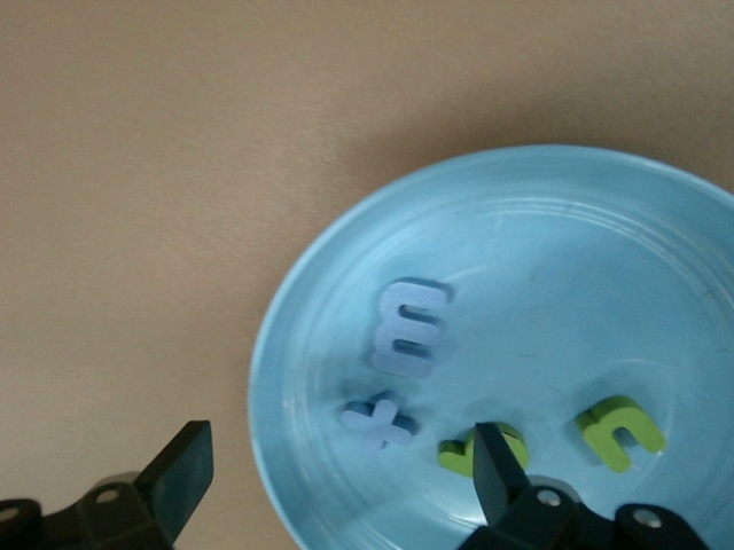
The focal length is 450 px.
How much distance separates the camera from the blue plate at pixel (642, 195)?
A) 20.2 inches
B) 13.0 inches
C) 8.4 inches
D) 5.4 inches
D
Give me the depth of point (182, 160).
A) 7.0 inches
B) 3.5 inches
A
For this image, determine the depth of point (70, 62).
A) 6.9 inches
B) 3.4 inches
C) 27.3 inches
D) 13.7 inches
A
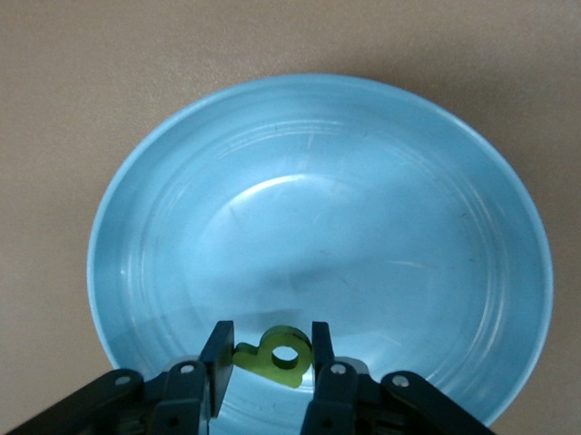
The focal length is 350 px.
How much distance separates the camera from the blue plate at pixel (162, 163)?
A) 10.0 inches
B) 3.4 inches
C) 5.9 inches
C
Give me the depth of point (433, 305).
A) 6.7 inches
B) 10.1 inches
A
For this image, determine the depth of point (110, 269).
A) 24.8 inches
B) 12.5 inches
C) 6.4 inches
C
